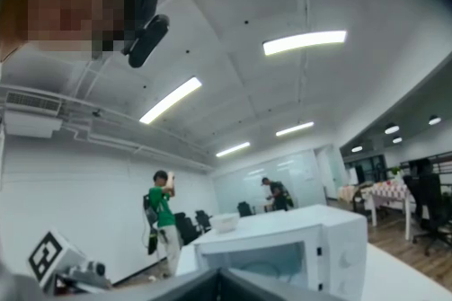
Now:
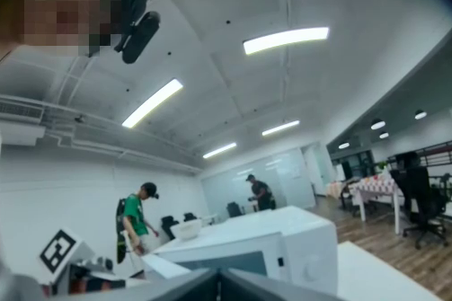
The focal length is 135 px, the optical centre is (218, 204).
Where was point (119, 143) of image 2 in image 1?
[135, 138]
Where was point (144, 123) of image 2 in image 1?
[159, 120]
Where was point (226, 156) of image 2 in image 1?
[238, 156]
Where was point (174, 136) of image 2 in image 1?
[188, 133]
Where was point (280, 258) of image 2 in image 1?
[319, 248]
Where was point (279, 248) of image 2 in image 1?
[320, 238]
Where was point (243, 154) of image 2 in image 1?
[255, 153]
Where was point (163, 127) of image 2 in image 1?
[178, 124]
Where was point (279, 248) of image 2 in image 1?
[319, 238]
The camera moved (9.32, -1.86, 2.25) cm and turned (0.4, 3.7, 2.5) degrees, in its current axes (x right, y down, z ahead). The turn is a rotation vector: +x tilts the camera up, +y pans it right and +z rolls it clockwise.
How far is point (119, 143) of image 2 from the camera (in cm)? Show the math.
Match in image 1: (135, 138)
Lens distortion: too large to triangulate
Estimated depth ~ 274.4 cm
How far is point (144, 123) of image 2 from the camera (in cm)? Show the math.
Match in image 1: (159, 120)
Lens distortion: too large to triangulate
Estimated depth ~ 323.6 cm
